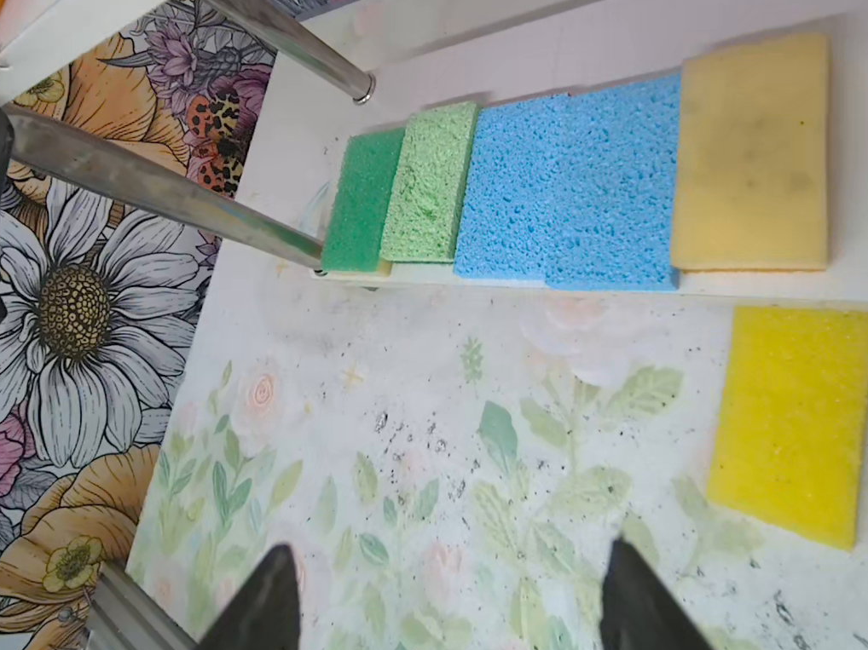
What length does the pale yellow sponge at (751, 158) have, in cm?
about 11.3 cm
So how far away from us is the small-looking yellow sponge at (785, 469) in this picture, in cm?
about 30.4 cm
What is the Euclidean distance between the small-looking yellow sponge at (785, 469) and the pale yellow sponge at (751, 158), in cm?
about 15.5 cm
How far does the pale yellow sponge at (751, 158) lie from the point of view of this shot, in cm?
about 28.7 cm
